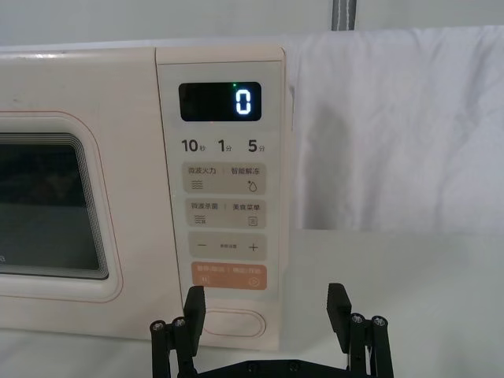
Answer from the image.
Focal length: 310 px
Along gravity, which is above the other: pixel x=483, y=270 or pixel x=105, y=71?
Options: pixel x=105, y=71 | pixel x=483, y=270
pixel x=105, y=71
